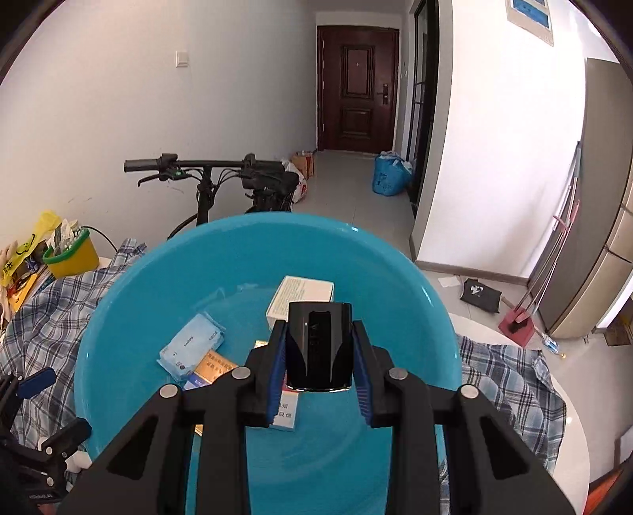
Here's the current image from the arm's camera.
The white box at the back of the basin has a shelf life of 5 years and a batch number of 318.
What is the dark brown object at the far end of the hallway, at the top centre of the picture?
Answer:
A door.
Along the viewing direction, how far away is the surface at (229, 312)?
Answer:
0.301 metres
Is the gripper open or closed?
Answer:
It is open.
nearer the camera? the basin at (131, 317) or the surface at (173, 120)
Answer:
the basin at (131, 317)
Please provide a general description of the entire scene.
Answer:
The photo shows the interior of a home, with a large blue basin holding several small boxes and a packet on a table covered partly by plaid cloth. Black gripper parts extend into the view from the bottom edge. Behind the table are a set of bicycle handlebars, a hallway leading to a dark brown door, and cleaning tools leaning near a tall grey appliance.
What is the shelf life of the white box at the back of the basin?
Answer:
The shelf life of the white box is 5 years.
Depth check: is the surface at (509, 157) in front of the point at (319, 357) from the camera's point of view? True or false?
Answer:
false
Calculate the distance from the basin at (131, 317) to the point at (319, 357).
Answer:
0.238 metres
